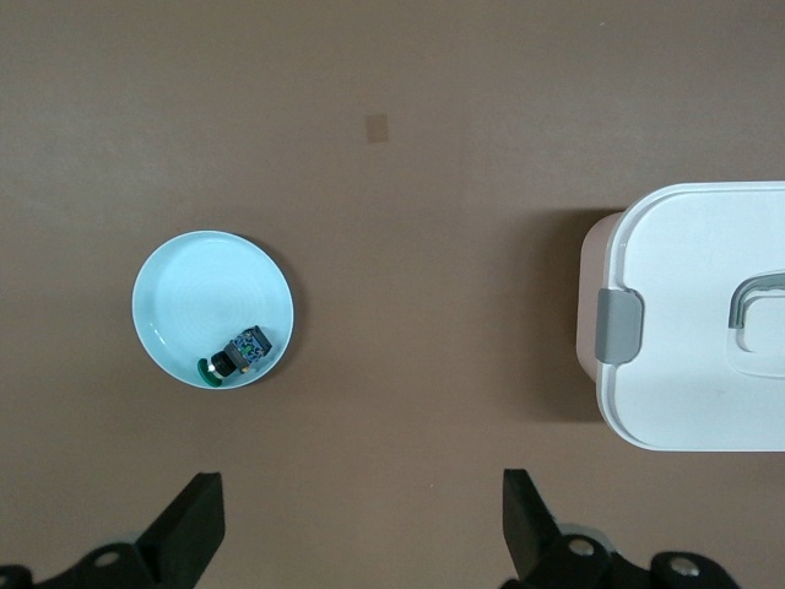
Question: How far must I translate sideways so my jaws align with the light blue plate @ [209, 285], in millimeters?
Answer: 209 millimeters to the left

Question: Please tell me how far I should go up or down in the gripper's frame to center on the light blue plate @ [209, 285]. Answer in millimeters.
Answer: 45 millimeters up

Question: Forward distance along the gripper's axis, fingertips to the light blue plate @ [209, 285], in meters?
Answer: about 0.40 meters

